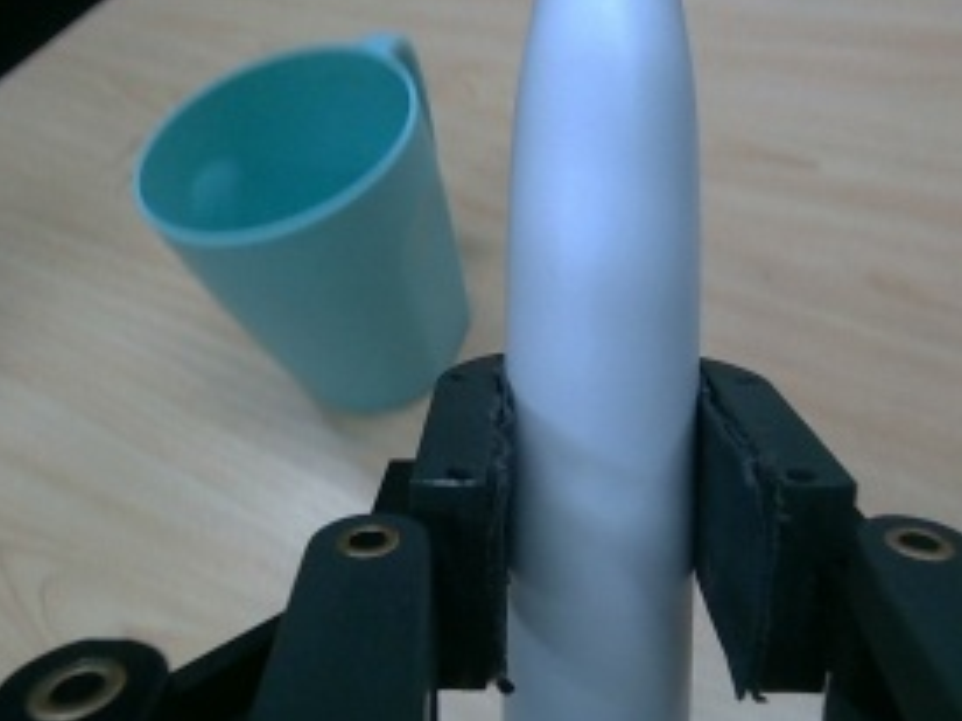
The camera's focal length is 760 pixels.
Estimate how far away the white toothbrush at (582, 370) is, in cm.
9.4
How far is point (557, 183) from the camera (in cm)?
8.8
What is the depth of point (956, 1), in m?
0.372
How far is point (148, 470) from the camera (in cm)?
28.8
